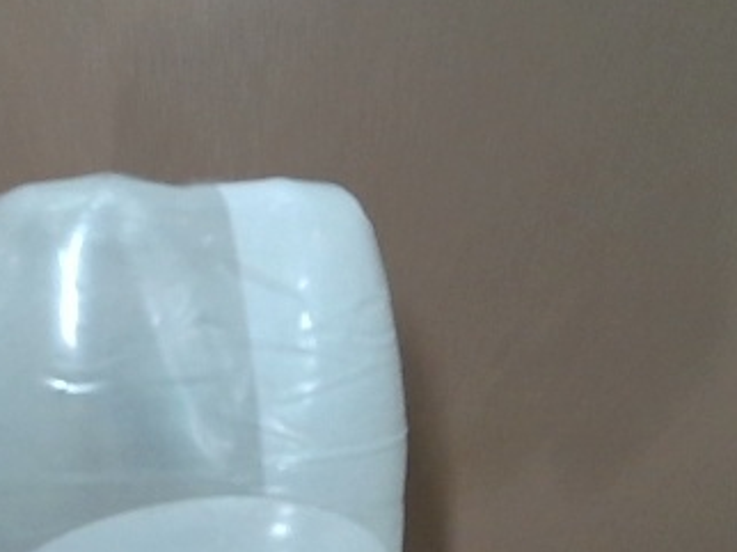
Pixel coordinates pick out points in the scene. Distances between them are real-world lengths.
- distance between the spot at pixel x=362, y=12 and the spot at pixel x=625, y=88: 0.058 meters
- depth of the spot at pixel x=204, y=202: 0.110 meters
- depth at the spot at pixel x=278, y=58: 0.198 meters
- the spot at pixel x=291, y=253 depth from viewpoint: 0.114 meters
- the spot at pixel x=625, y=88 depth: 0.201 meters
